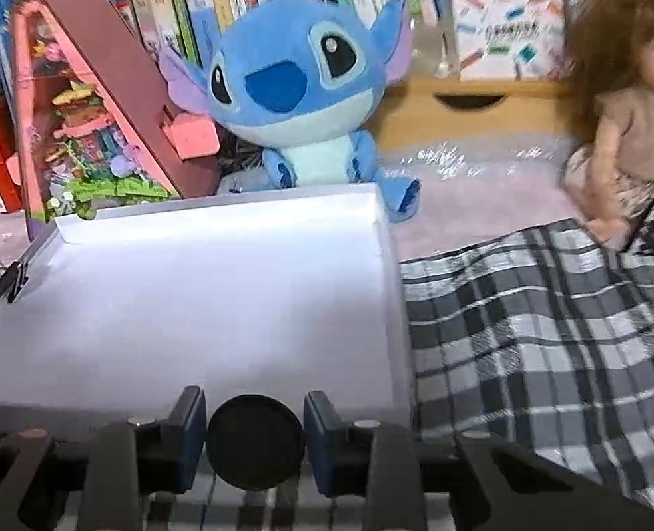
what is distance of the black round disc to the camera
Answer: ~5.5 inches.
At what distance from the camera does the spot at pixel column 431, row 196 appear?
Answer: ~17.3 inches.
Depth of the spot at pixel column 337, row 136 from the viewer?
Answer: ~15.4 inches.
